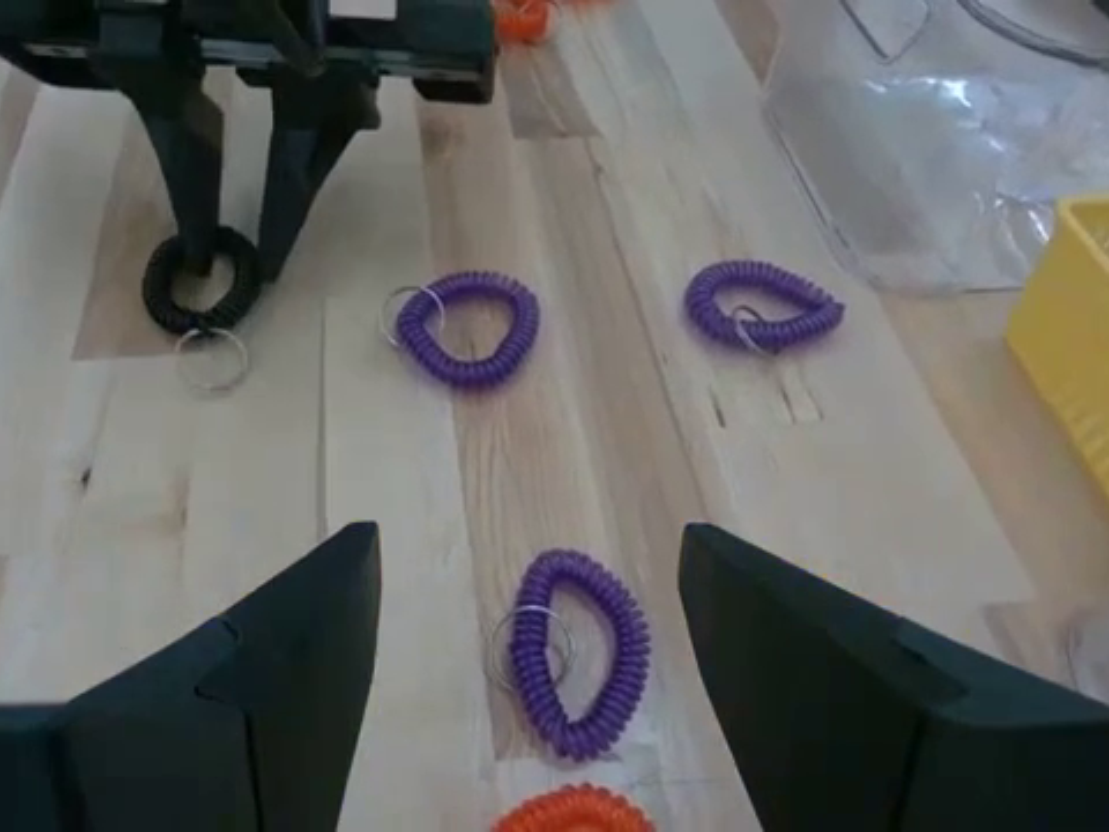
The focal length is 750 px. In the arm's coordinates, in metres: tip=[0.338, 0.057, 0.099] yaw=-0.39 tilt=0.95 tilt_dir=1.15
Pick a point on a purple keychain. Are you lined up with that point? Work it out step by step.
Purple keychain: pixel (578, 655)
Going straight down, the gripper lands at: (480, 719)
Gap right in the picture ≈ 0.028 m
Gap up in the picture ≈ 0.018 m
Picture right, in the arm's axes = (cos(yaw), sin(yaw)) = (cos(-0.39), sin(-0.39)) = (0.925, -0.380)
Picture up, in the arm's axes = (-sin(yaw), cos(yaw)) = (0.380, 0.925)
Move = gap right × picture right + gap up × picture up = 0.028 × (0.925, -0.380) + 0.018 × (0.380, 0.925) = (0.033, 0.006) m
New position = tip + move = (0.338, 0.057) + (0.033, 0.006) = (0.371, 0.063) m
Length of the move = √(0.033² + 0.006²) = 0.034 m
Lined up (within 0.02 m)? 0.034 ≥ 0.02, so no
